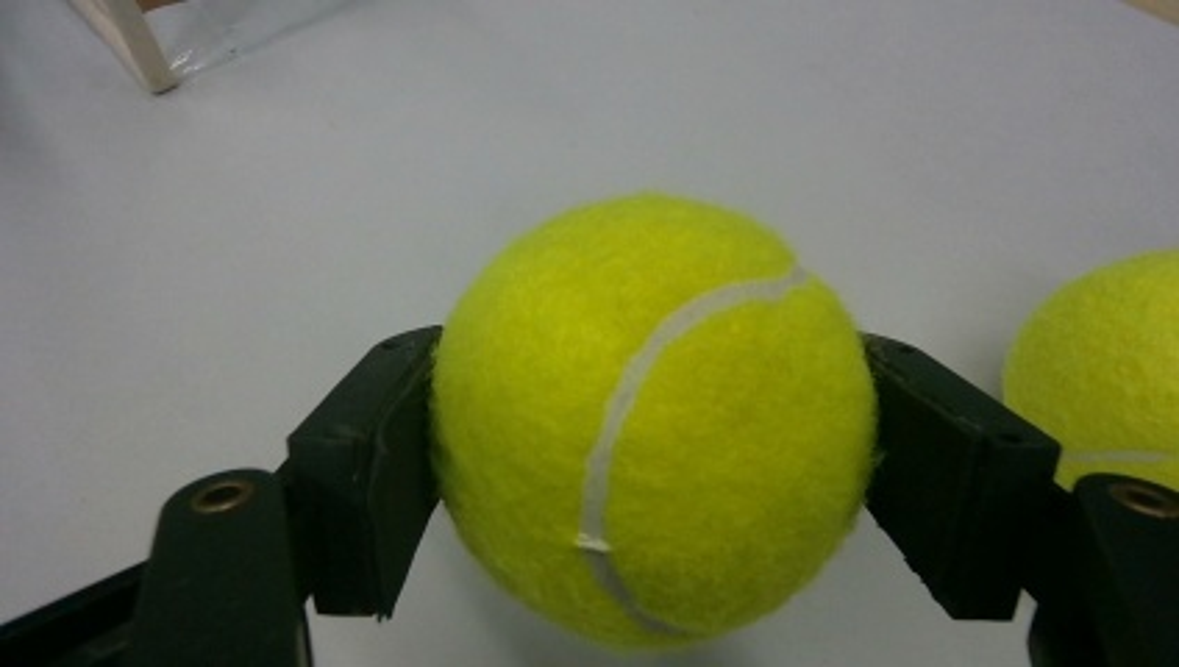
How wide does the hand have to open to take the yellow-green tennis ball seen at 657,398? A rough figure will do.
6 cm
